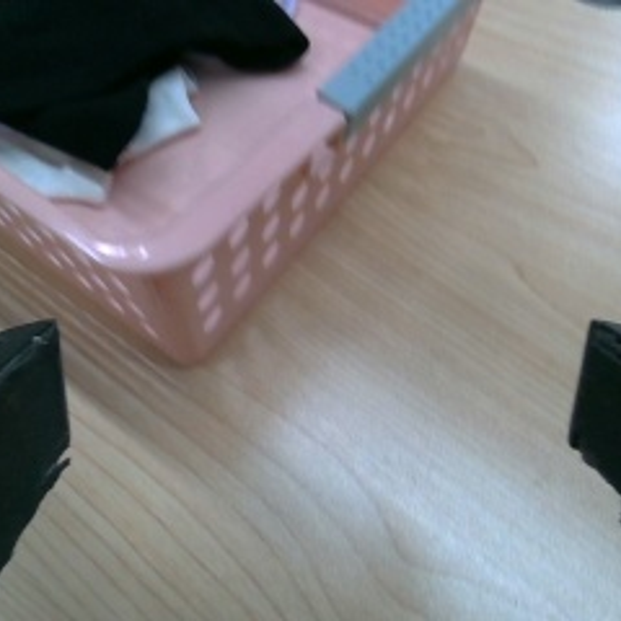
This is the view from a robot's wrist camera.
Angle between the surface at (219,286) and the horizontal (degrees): 87
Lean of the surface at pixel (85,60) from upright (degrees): 83
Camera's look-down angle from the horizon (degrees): 63
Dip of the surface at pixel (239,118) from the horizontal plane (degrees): 1
